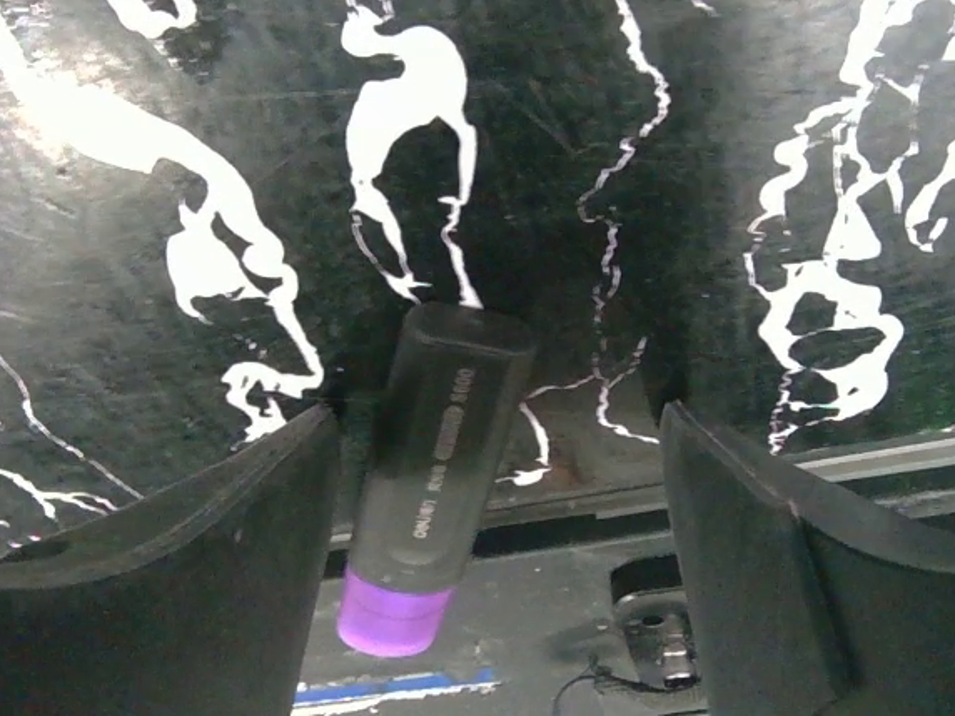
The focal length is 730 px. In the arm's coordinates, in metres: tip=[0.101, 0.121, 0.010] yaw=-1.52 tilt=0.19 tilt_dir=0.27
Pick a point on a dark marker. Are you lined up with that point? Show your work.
Dark marker: at (464, 356)
Where the gripper would land: (474, 408)
Gap right in the picture ~ -0.001 m
Gap up in the picture ~ 0.021 m
Picture right, in the arm's axes = (cos(yaw), sin(yaw)) = (cos(-1.52), sin(-1.52)) = (0.051, -0.999)
Picture up, in the arm's axes = (-sin(yaw), cos(yaw)) = (0.999, 0.051)
Move = gap right * picture right + gap up * picture up = -0.001 * (0.051, -0.999) + 0.021 * (0.999, 0.051) = (0.021, 0.002) m
New position = tip + move = (0.101, 0.121) + (0.021, 0.002) = (0.122, 0.123) m
Distance to move = sqrt(0.021**2 + 0.002**2) = 0.021 m
Lined up (within 0.02 m)? 0.021 >= 0.02, so no
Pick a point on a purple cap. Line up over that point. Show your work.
Purple cap: at (389, 620)
Where the gripper would land: (474, 408)
Gap right in the picture ~ -0.020 m
Gap up in the picture ~ -0.052 m
Picture right, in the arm's axes = (cos(yaw), sin(yaw)) = (cos(-1.52), sin(-1.52)) = (0.051, -0.999)
Picture up, in the arm's axes = (-sin(yaw), cos(yaw)) = (0.999, 0.051)
Move = gap right * picture right + gap up * picture up = -0.020 * (0.051, -0.999) + (-0.052) * (0.999, 0.051) = (-0.053, 0.017) m
New position = tip + move = (0.101, 0.121) + (-0.053, 0.017) = (0.048, 0.138) m
Distance to move = sqrt((-0.053)**2 + 0.017**2) = 0.056 m
Already lined up (within 0.02 m)? 0.056 >= 0.02, so no
